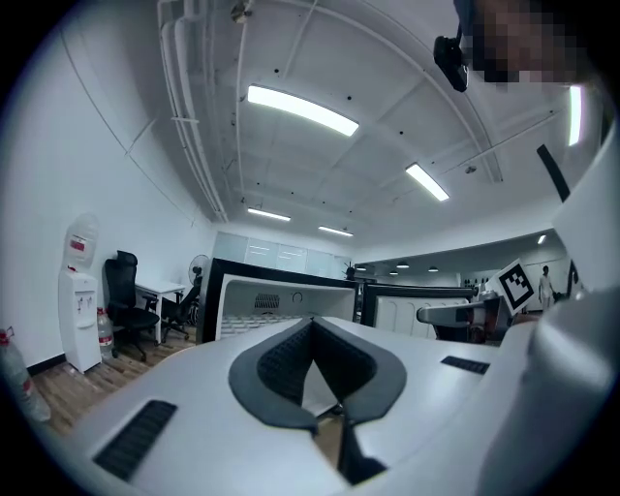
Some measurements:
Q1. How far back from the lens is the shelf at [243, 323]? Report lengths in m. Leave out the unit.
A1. 0.33

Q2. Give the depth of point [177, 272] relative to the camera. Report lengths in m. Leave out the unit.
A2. 2.28

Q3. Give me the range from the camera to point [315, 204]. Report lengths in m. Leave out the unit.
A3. 4.07

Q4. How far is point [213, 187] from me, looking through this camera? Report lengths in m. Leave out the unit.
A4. 2.41

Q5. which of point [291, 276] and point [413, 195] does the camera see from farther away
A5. point [413, 195]

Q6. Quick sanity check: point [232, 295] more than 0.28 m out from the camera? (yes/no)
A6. yes

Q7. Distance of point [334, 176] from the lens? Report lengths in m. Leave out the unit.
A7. 2.95

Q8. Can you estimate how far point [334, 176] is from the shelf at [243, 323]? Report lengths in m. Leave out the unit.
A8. 3.21

